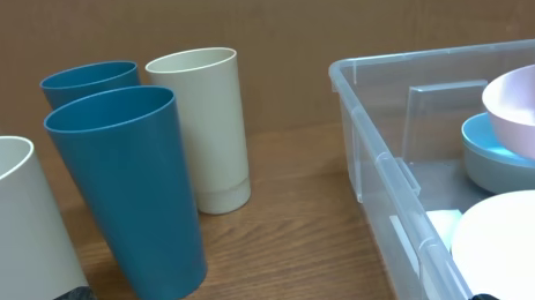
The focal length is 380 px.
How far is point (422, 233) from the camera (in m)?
0.164
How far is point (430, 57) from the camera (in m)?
0.417
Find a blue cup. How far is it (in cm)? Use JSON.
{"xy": [113, 130], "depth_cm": 23.0}
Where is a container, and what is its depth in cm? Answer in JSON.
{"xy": [408, 92], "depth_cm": 43.6}
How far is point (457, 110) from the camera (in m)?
0.446
